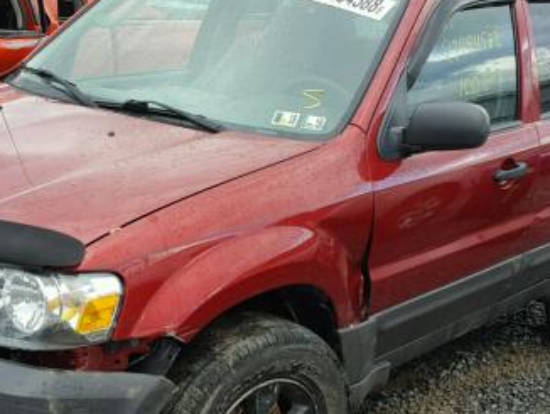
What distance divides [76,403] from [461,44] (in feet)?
6.92

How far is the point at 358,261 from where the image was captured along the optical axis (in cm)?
337

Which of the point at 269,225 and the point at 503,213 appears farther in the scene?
the point at 503,213

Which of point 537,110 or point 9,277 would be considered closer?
point 9,277

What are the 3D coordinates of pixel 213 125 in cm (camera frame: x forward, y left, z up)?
(340, 20, 27)

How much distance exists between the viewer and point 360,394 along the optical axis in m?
3.53

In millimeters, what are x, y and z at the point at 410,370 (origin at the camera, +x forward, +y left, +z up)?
(4765, -617, -748)

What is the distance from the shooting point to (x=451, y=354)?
16.5ft

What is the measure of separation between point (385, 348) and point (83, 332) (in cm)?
142

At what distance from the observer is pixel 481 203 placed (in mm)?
3876

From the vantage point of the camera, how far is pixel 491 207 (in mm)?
3947

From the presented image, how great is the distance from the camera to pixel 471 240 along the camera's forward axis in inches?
154

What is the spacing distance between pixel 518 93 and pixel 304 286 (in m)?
1.45

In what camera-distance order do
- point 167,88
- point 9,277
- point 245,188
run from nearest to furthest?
point 9,277, point 245,188, point 167,88

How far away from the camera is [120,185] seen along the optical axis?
9.31 feet

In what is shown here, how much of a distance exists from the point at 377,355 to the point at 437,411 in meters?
0.88

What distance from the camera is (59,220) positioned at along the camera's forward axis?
2601mm

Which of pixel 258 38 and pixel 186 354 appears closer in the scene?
pixel 186 354

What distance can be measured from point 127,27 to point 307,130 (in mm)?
1086

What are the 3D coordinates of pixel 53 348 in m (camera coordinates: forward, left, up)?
(2.50, 0.54, -0.35)

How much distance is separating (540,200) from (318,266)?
1478mm

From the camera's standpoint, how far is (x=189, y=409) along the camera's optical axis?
9.20 feet

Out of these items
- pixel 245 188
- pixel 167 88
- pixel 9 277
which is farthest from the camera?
pixel 167 88
